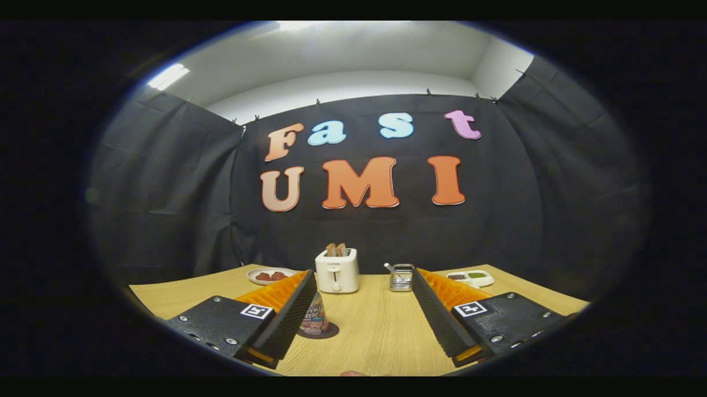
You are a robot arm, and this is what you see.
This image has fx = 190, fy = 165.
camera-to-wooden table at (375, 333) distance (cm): 33
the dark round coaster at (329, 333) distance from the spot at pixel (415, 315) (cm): 23
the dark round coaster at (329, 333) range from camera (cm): 33
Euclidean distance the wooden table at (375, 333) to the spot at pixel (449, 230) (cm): 73
